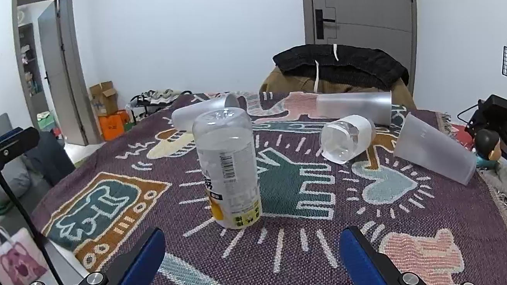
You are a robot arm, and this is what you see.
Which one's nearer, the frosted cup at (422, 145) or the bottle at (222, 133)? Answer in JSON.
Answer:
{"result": "bottle"}
